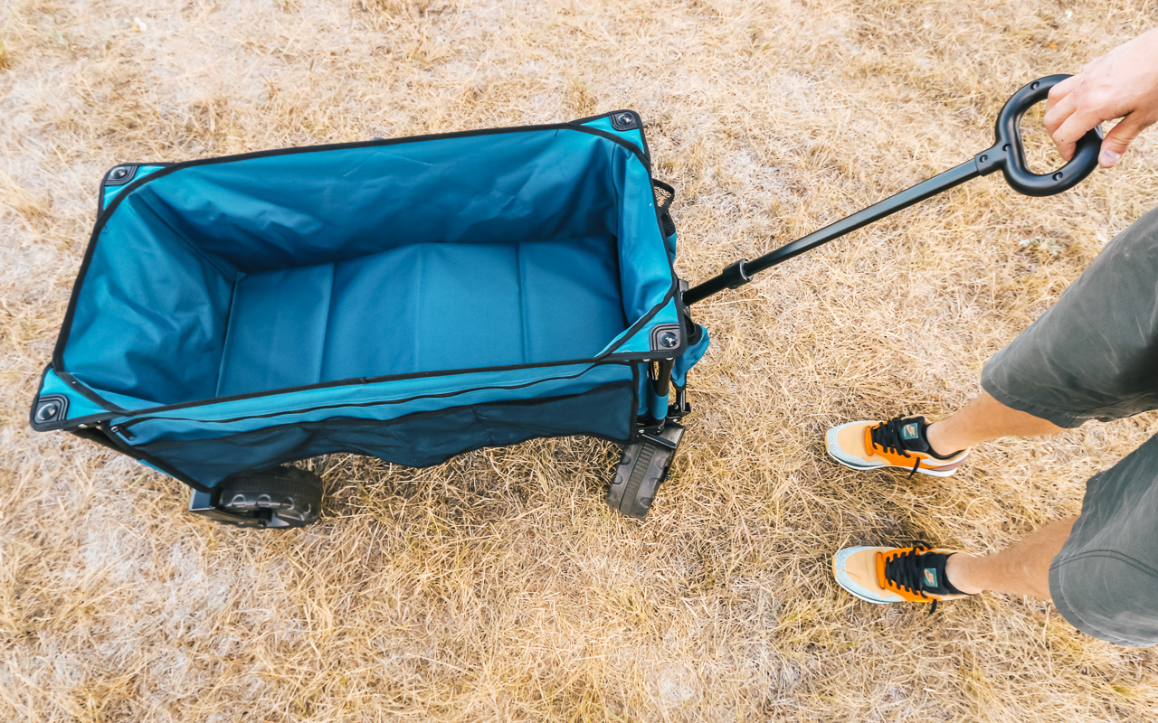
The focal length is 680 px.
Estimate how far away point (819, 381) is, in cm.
142.0
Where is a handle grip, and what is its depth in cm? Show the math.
Position in the image: (1016, 148)
Edges: (999, 114), (1075, 185)
Size in pixels = sqrt((1075 - 999)^2 + (185 - 114)^2) = 104 px
Real size ≈ 12.2 cm
Distance = focal length * real size / size in pixels = 680 * 12.2 / 104 = 79.8 cm
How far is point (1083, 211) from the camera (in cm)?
154.9
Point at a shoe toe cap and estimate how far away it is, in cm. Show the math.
Position in the image: (860, 574)
Edges: (840, 550), (885, 603)
Size in pixels = sqrt((885 - 840)^2 + (603 - 550)^2) = 70 px
Real size ≈ 12.4 cm
Distance = focal length * real size / size in pixels = 680 * 12.4 / 70 = 120.5 cm
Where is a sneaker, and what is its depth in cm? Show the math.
Position in the image: (890, 446)
Edges: (826, 437), (967, 455)
Size in pixels = sqrt((967 - 826)^2 + (455 - 437)^2) = 142 px
Real size ≈ 26.9 cm
Distance = focal length * real size / size in pixels = 680 * 26.9 / 142 = 128.8 cm
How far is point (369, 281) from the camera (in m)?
1.281
